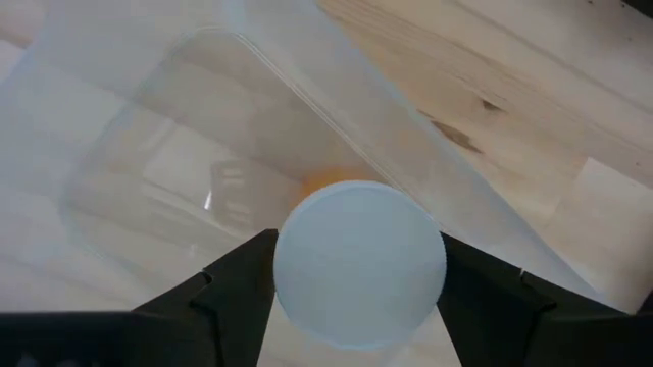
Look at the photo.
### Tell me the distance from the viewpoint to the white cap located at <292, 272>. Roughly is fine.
8 centimeters

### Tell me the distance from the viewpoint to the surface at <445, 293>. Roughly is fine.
9 centimeters

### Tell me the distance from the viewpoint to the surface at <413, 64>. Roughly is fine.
15 centimeters

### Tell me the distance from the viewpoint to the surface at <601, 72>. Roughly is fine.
15 centimeters

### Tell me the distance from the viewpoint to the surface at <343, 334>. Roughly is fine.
8 centimeters

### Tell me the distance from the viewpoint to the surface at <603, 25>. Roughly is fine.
15 centimeters

